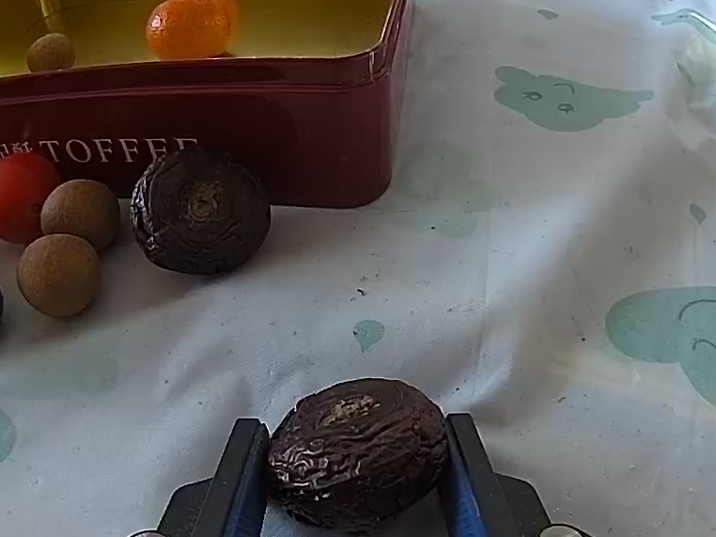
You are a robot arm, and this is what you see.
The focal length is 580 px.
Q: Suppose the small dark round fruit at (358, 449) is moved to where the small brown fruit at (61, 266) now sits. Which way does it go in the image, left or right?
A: left
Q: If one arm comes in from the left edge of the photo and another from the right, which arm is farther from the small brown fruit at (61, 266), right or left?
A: right
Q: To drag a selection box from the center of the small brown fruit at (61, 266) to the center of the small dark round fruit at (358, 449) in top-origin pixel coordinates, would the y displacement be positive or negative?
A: positive
